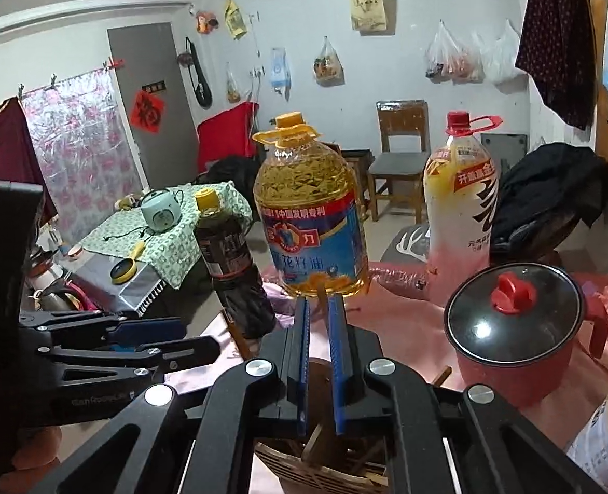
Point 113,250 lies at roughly 1.7 m from the camera.
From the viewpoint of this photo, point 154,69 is 2.4 m away.
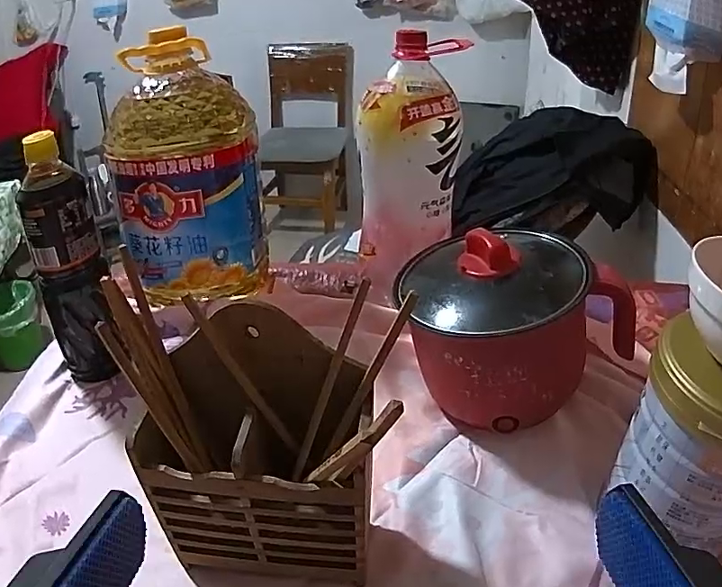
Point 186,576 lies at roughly 0.4 m from the camera.
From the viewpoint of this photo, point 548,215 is 0.9 m away.
